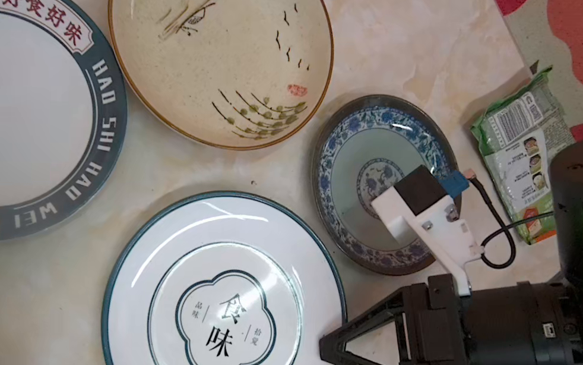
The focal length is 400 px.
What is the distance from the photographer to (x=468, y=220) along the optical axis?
41.1cm

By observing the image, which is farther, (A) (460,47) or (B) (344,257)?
(A) (460,47)

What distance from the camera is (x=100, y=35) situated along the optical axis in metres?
0.30

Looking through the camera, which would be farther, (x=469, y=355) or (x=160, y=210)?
(x=160, y=210)

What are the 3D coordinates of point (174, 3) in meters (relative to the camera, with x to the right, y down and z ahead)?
(-0.098, -0.134, 0.339)

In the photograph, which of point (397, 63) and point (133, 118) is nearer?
point (133, 118)

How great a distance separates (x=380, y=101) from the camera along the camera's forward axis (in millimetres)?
383

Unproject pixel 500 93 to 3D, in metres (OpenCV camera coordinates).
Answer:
(0.217, -0.084, 0.465)

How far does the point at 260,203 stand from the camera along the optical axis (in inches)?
12.50

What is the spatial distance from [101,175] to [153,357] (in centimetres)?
12.9

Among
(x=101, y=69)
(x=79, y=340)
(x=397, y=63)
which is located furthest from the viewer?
(x=397, y=63)

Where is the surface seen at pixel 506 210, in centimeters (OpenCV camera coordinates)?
(21.5, 3.0, 43.1)

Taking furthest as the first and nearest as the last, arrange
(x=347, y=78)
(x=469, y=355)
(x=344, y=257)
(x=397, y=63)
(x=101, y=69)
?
(x=397, y=63), (x=347, y=78), (x=344, y=257), (x=101, y=69), (x=469, y=355)

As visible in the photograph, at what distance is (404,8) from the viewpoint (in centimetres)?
44.0

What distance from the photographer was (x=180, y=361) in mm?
274

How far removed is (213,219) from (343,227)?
0.12 m

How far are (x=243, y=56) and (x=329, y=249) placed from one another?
170 millimetres

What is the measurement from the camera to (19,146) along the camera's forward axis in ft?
0.89

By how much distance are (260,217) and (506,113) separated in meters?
0.28

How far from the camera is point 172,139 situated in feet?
1.05

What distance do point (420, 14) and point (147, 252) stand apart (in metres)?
0.35

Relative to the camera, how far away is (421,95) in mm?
424

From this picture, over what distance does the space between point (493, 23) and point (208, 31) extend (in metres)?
0.32
